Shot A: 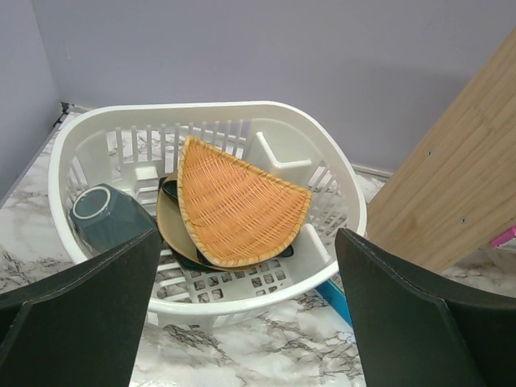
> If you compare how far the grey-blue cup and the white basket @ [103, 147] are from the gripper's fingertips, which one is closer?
the grey-blue cup
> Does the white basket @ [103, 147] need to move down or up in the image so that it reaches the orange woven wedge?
down
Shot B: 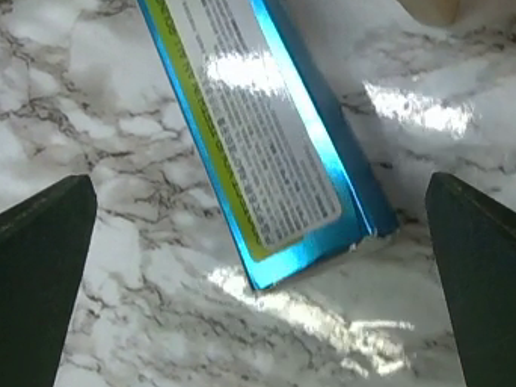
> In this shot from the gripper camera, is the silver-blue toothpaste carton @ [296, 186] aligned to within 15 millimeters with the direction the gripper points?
no
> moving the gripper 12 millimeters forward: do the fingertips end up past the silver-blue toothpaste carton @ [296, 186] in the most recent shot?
no
